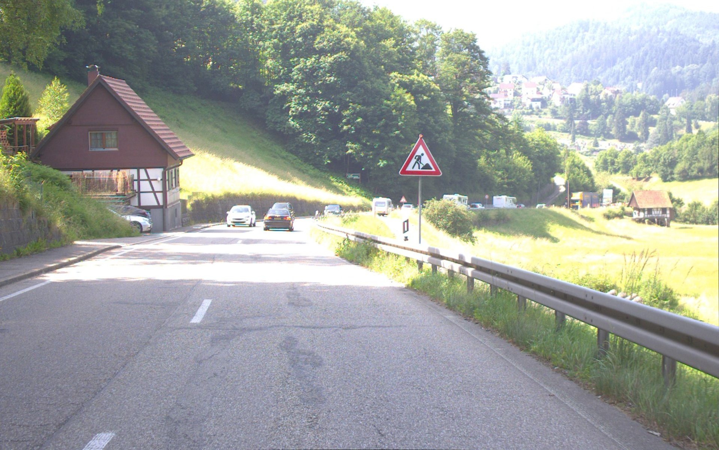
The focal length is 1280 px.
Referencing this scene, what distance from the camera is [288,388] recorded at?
10524mm

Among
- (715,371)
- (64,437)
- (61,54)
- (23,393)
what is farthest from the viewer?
(61,54)

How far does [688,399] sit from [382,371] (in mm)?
3521

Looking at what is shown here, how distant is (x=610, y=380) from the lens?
998 centimetres

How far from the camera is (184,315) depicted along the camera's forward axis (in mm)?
17152

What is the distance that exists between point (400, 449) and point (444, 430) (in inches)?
31.1

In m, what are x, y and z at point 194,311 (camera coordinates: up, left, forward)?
(-1.26, 2.27, 17.90)

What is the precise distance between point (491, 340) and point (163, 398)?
5.33m

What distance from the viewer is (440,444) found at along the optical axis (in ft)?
27.0

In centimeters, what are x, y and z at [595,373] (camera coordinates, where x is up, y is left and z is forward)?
(-128, -201, 1081)

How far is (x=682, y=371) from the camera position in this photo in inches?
354

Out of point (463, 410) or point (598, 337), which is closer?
point (463, 410)

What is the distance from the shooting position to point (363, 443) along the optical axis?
26.8 ft

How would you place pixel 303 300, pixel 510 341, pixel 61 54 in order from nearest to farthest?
1. pixel 510 341
2. pixel 303 300
3. pixel 61 54

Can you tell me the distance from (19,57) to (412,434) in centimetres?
3112

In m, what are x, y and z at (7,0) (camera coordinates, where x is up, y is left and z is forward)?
(5.64, 9.04, 33.15)

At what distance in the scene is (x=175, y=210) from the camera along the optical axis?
7010cm

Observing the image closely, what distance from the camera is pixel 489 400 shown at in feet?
32.6

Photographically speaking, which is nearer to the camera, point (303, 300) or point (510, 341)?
point (510, 341)

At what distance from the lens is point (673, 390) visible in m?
8.94

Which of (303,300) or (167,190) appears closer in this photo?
(303,300)

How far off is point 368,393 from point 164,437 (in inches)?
92.8

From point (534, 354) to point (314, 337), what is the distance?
2706mm
